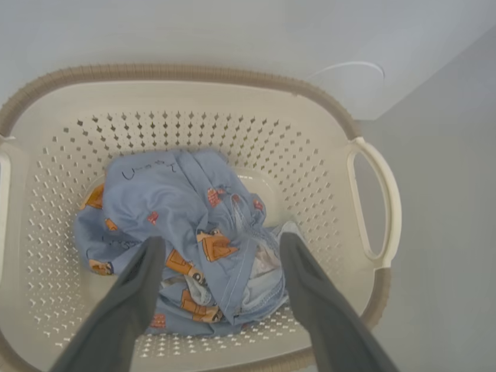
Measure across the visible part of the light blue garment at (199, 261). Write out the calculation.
Actual size ≈ 19.6 cm
Opposite edges: (110, 164), (254, 320)
Size in pixels = √((254 - 110)² + (320 - 164)²) = 212 px
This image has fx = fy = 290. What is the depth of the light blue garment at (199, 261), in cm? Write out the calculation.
Distance = focal length · actual size / size in pixels = 290 · 19.6 / 212 = 26.8 cm
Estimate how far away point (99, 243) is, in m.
0.26
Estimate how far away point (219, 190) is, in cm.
29.5
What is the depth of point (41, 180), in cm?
22.1
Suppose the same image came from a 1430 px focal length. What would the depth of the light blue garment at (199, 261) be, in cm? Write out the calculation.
Distance = focal length · actual size / size in pixels = 1430 · 19.6 / 212 = 132.2 cm
